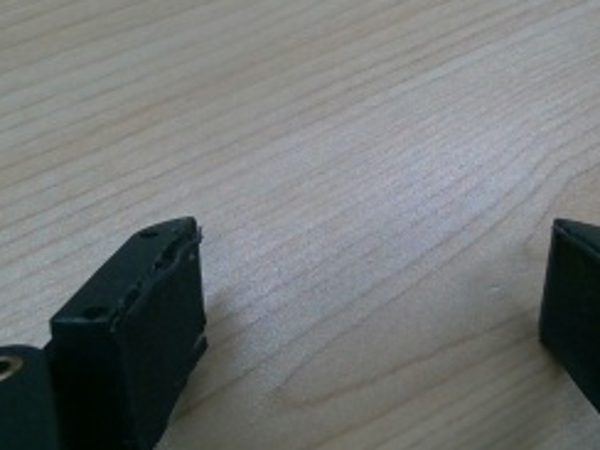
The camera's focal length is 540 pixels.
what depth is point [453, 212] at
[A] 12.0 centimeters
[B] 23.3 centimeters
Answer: A
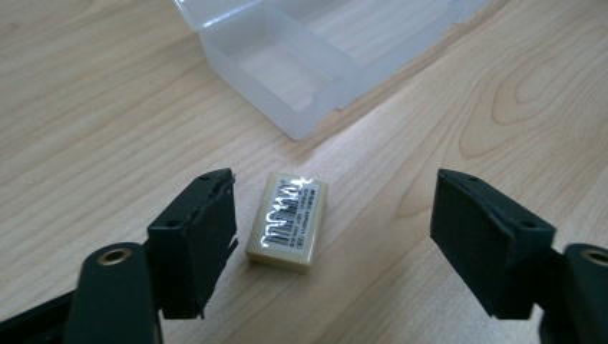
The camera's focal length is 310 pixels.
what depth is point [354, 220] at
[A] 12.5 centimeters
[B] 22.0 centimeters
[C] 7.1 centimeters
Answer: A
